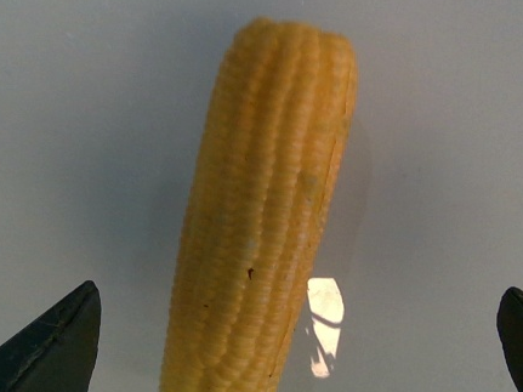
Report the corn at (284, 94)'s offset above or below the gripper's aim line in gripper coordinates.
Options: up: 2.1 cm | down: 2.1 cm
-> up: 2.1 cm
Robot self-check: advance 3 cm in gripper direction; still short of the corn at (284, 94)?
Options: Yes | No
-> Yes
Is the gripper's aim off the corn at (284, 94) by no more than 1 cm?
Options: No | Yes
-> No
